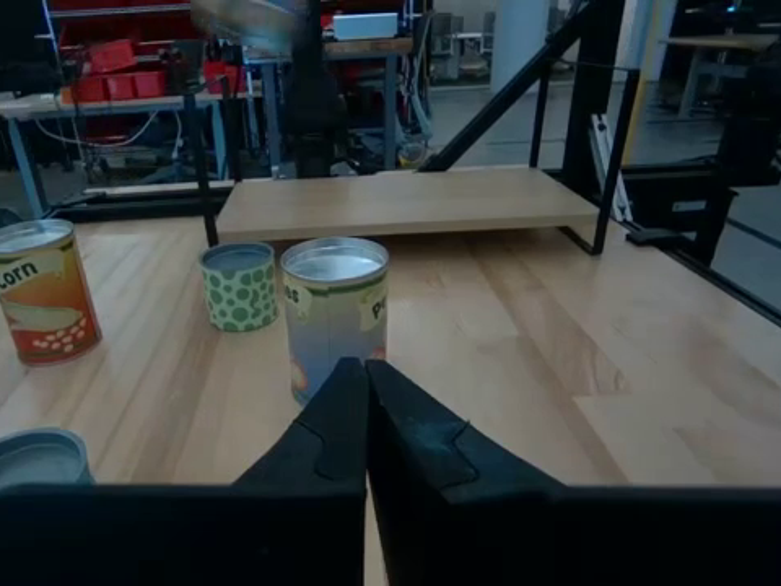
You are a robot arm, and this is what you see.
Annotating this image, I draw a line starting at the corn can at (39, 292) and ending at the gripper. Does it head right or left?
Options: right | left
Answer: right
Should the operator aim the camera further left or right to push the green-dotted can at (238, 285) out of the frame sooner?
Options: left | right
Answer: right
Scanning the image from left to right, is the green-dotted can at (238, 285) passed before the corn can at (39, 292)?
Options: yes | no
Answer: no
